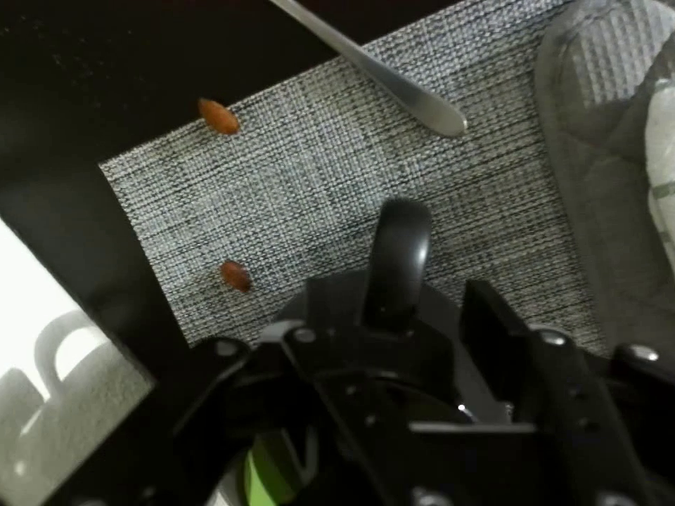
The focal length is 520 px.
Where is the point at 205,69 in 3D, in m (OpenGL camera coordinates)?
(-0.062, 0.086, -0.239)

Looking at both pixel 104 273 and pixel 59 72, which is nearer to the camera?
pixel 59 72

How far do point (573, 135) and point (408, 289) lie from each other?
11.4 centimetres

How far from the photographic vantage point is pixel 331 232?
10.10 inches

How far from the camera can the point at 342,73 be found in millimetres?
233

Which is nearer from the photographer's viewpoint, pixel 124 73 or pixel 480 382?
pixel 480 382

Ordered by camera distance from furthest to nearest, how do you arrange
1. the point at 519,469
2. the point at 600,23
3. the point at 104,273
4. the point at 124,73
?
1. the point at 104,273
2. the point at 124,73
3. the point at 600,23
4. the point at 519,469

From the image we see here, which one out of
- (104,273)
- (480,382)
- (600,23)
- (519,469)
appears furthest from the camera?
(104,273)

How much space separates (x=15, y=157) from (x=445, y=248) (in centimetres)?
22.7

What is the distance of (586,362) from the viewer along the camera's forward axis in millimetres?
130

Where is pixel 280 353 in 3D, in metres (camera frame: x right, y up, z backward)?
(-0.014, -0.024, -0.124)

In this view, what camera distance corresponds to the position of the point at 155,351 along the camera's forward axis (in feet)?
0.941

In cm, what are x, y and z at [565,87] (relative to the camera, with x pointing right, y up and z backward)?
(9.4, 6.8, -22.1)

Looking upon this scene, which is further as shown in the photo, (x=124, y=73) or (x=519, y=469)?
(x=124, y=73)

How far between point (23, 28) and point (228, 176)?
0.121m

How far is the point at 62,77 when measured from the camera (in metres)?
0.246

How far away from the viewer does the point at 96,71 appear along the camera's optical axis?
243 millimetres

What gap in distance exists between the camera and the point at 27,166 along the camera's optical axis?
0.857ft

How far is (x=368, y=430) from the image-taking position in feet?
0.285

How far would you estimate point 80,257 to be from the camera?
27.4 centimetres

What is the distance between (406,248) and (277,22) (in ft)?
0.414

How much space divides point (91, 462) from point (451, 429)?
0.064m

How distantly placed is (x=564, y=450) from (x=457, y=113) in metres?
0.175
